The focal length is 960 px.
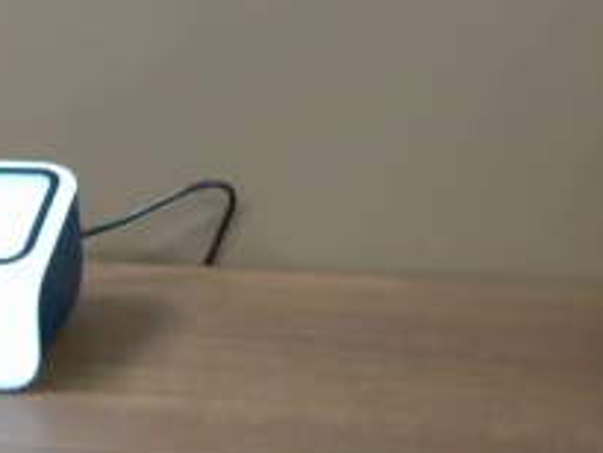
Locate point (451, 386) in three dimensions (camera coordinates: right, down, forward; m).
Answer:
(0.078, 0.084, 0.492)

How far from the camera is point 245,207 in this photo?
2.068ft

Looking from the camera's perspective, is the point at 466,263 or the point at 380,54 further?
the point at 466,263

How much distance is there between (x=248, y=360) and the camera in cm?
52.1

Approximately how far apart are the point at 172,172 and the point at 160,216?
33 mm

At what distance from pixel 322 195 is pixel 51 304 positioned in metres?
0.194

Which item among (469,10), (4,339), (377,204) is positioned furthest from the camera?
(377,204)

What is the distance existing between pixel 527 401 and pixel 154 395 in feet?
0.626

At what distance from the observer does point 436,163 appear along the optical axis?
602 mm

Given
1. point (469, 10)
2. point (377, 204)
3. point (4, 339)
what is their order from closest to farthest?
point (4, 339), point (469, 10), point (377, 204)

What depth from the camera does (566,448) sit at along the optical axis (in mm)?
439

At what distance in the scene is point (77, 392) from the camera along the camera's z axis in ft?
1.616

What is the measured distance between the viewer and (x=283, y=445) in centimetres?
44.4

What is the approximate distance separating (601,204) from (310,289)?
191 millimetres

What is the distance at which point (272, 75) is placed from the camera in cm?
59.5

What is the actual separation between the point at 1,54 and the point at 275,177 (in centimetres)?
18.8

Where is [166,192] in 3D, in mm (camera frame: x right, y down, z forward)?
(-88, -21, 634)

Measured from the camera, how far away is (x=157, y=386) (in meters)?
0.495

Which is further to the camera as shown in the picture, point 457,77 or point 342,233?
point 342,233

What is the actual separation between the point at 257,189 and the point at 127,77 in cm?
10.7

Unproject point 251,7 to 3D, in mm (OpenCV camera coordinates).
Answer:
(-29, -130, 582)

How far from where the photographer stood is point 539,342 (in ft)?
1.758
